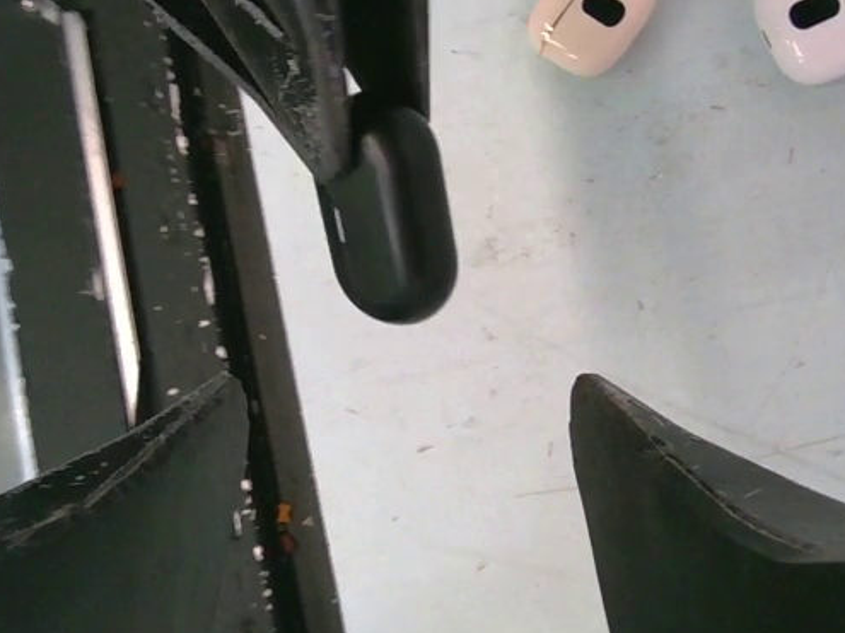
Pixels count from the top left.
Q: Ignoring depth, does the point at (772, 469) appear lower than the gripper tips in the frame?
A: yes
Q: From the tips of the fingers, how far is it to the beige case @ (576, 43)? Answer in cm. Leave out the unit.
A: 22.6
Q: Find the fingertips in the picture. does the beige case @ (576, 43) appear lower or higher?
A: higher
